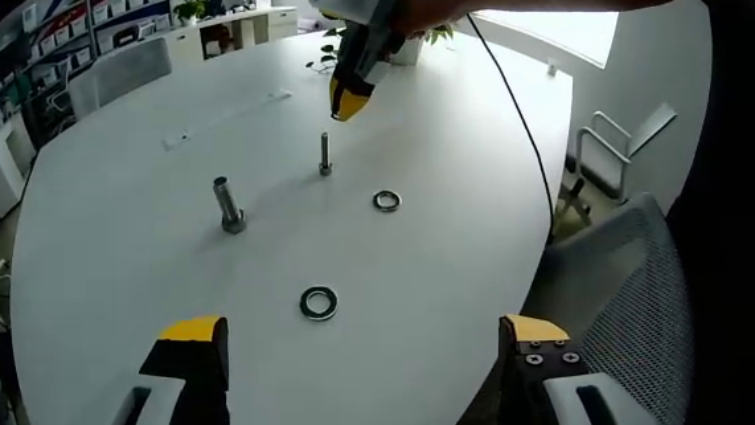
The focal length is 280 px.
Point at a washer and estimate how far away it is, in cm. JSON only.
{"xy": [311, 291], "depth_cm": 25.4}
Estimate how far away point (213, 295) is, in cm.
24.2
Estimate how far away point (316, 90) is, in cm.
61.3
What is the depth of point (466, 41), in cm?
135.9
